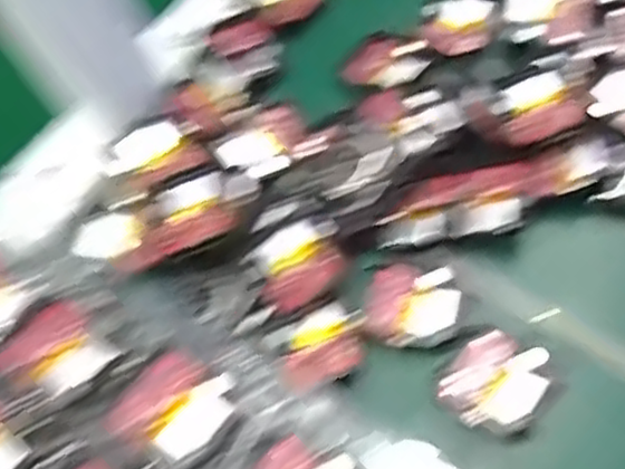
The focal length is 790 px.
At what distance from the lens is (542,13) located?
1.331 feet

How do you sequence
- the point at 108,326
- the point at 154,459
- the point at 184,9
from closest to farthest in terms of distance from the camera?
the point at 154,459 < the point at 108,326 < the point at 184,9

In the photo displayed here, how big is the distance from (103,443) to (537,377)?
0.175m

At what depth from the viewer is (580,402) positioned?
0.335 meters

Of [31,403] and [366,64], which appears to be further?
[366,64]

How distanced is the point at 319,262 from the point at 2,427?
13.9 centimetres

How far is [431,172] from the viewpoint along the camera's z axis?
0.370m

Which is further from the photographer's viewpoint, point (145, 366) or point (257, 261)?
point (257, 261)

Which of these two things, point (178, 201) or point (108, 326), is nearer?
point (108, 326)

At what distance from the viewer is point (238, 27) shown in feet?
1.439

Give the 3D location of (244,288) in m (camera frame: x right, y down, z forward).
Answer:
(-0.030, 0.024, 0.363)

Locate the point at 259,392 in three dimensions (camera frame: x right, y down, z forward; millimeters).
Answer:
(-20, 60, 308)

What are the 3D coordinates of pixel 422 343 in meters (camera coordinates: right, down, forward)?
(0.047, 0.047, 0.339)

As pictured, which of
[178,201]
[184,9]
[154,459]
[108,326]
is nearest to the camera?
[154,459]

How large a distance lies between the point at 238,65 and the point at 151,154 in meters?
0.068

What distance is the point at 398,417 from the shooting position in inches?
13.47

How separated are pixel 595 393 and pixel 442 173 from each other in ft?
0.397

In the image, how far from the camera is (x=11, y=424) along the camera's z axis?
314 millimetres

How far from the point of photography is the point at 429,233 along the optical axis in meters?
0.358

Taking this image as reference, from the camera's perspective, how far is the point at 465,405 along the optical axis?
1.074 ft

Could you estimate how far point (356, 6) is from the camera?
454 millimetres

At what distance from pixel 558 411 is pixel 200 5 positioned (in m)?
0.302

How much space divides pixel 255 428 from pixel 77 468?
0.066 metres
